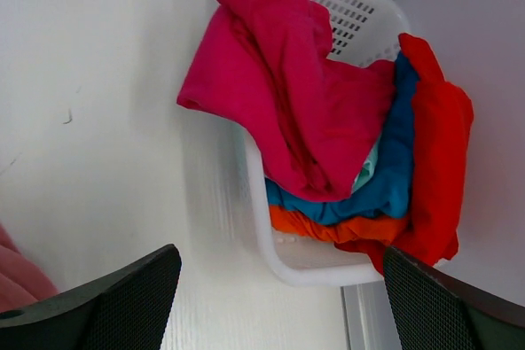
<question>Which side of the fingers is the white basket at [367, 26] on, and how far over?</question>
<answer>right: 4.4 inches</answer>
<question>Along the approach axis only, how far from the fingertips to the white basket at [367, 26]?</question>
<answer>around 16.0 inches</answer>
